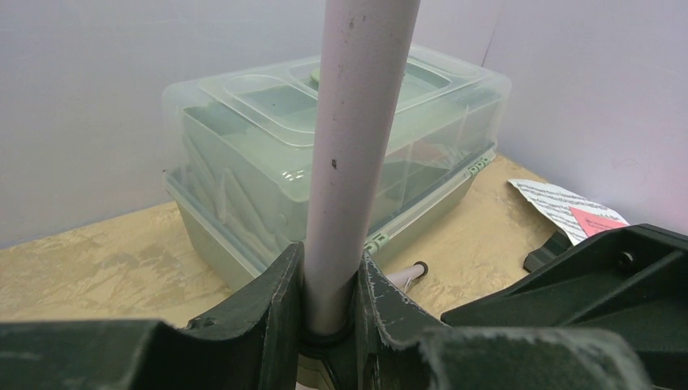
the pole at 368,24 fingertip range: 0.099 meters
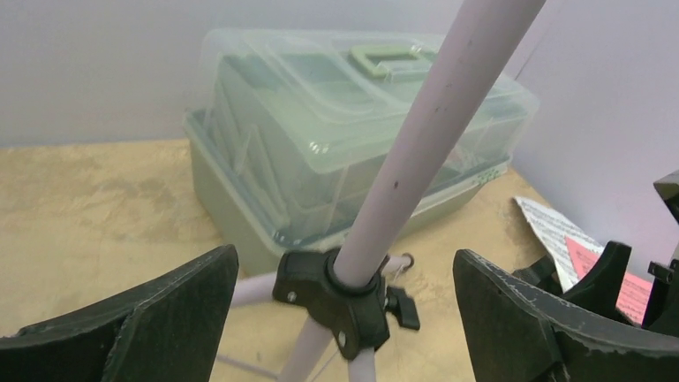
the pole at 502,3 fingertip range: 0.099 meters
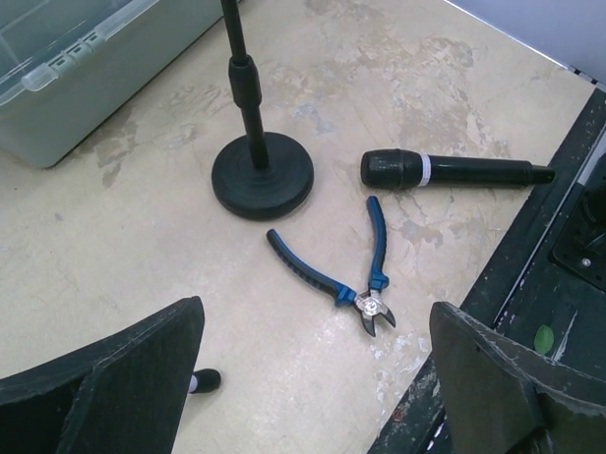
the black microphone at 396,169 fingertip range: 0.328 meters
